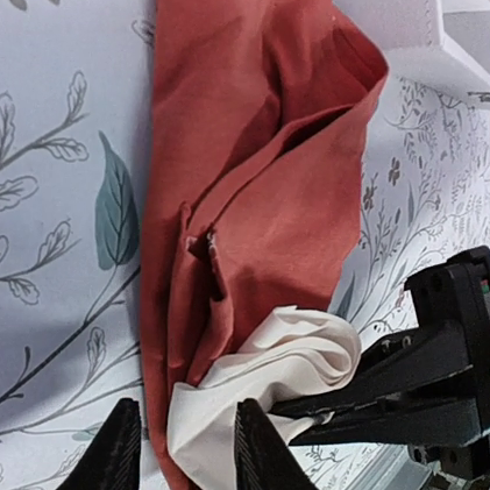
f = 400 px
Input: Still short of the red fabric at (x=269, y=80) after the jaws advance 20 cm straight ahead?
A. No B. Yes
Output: A
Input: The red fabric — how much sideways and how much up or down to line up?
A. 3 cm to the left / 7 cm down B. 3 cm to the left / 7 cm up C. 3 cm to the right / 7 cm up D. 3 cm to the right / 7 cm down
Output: C
